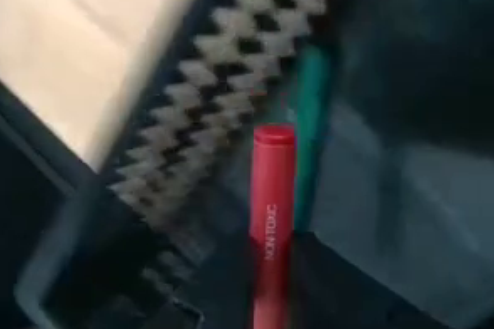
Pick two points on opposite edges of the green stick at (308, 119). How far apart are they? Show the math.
True size ≈ 5.0 cm
Endpoints: (294, 213), (320, 45)
Size in the image = √((320 − 294)² + (213 − 45)²) = 170 px
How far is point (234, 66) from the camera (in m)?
0.128
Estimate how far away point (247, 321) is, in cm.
7.8
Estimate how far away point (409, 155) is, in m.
0.143
